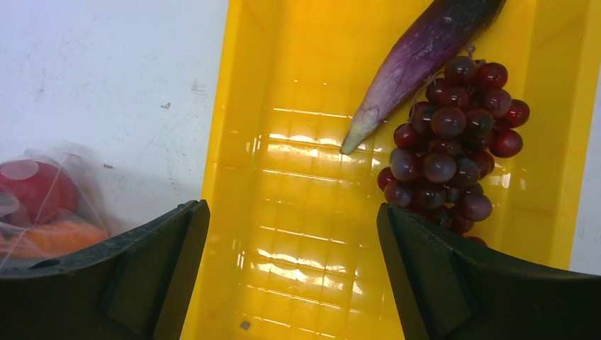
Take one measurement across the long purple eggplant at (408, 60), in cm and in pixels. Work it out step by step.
Actual size ≈ 3.5 cm
Edges: (394, 45), (425, 79)
Size in pixels = √((425 − 394)² + (79 − 45)²) = 46 px
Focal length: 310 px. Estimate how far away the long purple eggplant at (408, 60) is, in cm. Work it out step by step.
Depth = focal length × actual size / size in pixels = 310 × 3.5 / 46 = 23.6 cm
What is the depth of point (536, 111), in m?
0.221
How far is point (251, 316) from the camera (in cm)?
28.7
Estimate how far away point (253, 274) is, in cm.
28.7
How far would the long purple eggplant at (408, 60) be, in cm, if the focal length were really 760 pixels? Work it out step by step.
Depth = focal length × actual size / size in pixels = 760 × 3.5 / 46 = 57.8 cm
